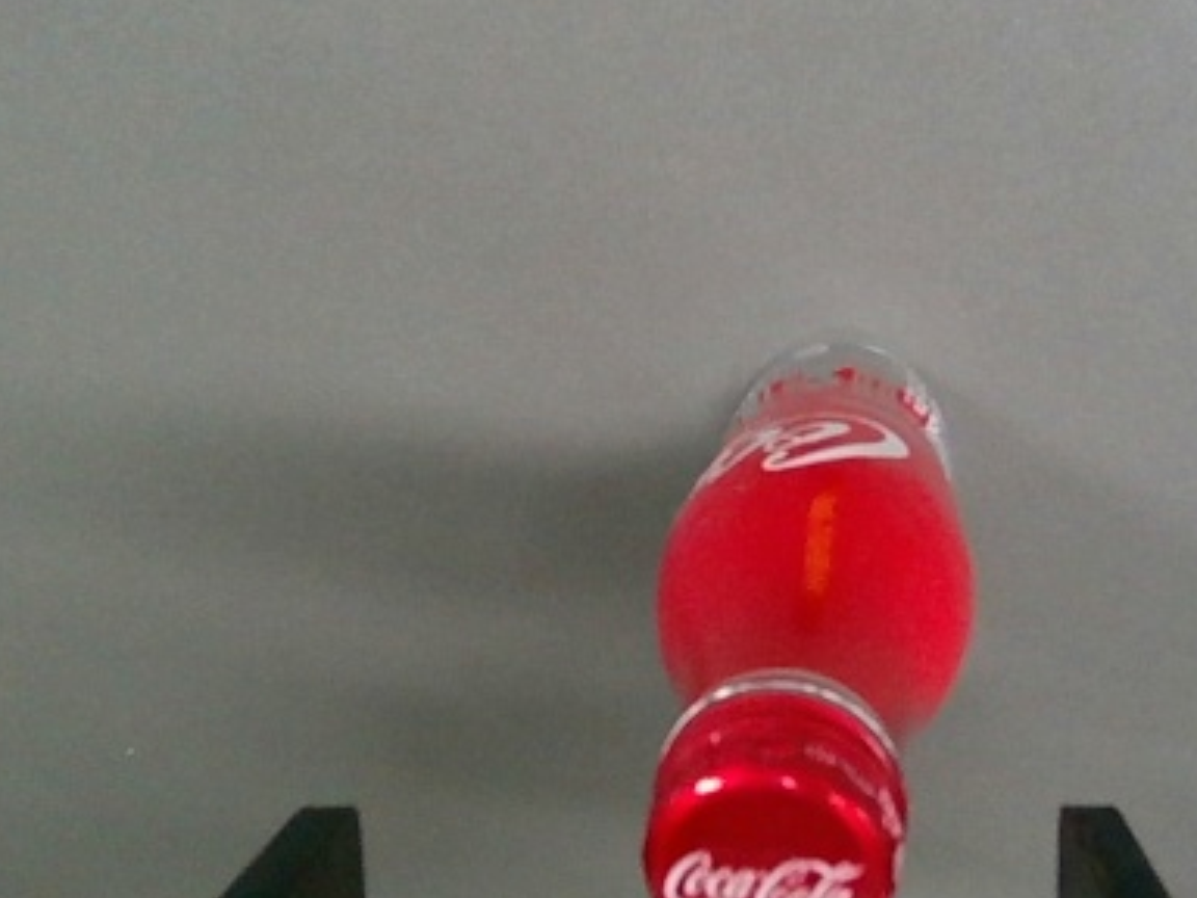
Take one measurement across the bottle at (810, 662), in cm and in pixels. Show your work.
Actual size ≈ 4.0 cm
Edge pixels: (661, 654), (953, 671)
Size in the image = √((953 - 661)² + (671 - 654)²) = 292 px
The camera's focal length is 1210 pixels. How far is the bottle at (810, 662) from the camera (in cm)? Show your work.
Distance from the camera = focal length × actual size / size in the image = 1210 × 4.0 / 292 = 16.6 cm
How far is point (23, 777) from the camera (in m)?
0.338
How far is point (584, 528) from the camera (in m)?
0.310
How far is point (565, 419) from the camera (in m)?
0.304
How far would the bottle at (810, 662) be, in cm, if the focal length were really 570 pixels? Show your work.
Distance from the camera = focal length × actual size / size in the image = 570 × 4.0 / 292 = 7.8 cm
